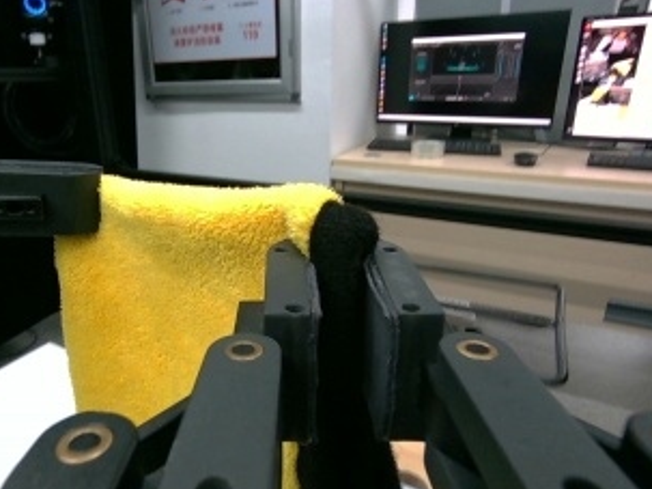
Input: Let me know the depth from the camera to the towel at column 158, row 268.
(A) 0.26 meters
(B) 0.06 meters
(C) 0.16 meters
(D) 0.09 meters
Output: C
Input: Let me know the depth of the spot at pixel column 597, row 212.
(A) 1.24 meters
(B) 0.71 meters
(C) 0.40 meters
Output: A
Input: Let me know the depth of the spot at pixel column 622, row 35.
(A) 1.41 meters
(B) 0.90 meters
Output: A
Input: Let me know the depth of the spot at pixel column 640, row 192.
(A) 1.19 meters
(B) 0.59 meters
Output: A
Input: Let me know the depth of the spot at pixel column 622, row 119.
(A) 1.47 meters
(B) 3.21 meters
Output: A
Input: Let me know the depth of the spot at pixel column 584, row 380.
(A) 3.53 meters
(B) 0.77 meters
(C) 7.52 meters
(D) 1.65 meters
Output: D
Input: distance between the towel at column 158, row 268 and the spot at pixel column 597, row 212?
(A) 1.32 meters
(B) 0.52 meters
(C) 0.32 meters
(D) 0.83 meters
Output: A
